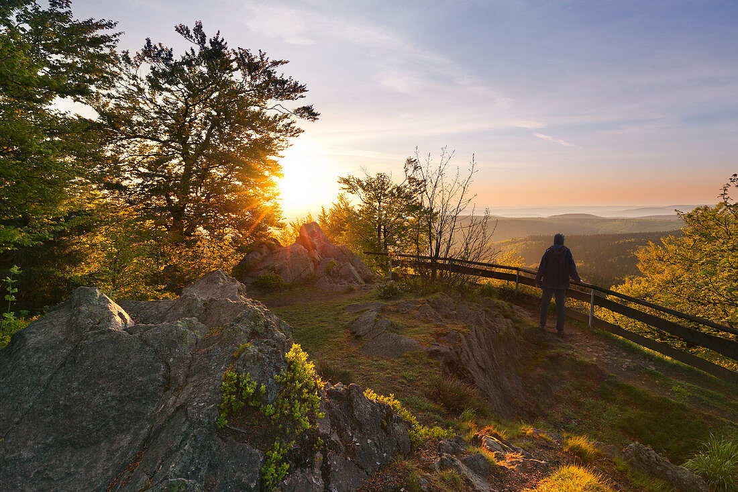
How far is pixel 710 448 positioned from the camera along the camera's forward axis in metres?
5.02

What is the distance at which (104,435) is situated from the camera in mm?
2564

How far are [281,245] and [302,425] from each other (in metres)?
18.3

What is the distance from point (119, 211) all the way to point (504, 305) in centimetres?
1706

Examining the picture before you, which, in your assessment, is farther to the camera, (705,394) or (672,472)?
(705,394)

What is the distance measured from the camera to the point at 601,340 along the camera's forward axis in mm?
8938

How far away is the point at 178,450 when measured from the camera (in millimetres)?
2301

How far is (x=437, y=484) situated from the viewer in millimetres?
3092

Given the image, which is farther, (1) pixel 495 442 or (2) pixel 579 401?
(2) pixel 579 401

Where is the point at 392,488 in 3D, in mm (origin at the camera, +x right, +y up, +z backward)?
(243, -2474, -2980)

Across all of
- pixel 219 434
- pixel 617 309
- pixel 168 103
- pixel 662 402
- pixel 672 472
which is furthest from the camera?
pixel 168 103

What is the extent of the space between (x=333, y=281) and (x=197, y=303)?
40.7ft

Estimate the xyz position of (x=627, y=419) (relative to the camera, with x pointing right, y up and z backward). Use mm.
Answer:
(5462, -3670, -6180)

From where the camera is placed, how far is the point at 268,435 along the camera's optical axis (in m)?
2.70

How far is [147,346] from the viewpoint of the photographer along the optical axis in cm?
308

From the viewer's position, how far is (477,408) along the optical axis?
18.2 feet

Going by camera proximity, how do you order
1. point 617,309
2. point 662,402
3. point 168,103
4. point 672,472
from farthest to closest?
point 168,103 → point 617,309 → point 662,402 → point 672,472

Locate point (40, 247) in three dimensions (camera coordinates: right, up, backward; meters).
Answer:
(-11.64, -0.05, -10.37)

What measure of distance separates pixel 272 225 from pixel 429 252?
1258 cm

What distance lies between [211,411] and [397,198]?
1068 inches

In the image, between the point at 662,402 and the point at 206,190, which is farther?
the point at 206,190

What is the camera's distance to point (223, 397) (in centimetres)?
270

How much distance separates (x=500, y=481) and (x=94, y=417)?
172 inches
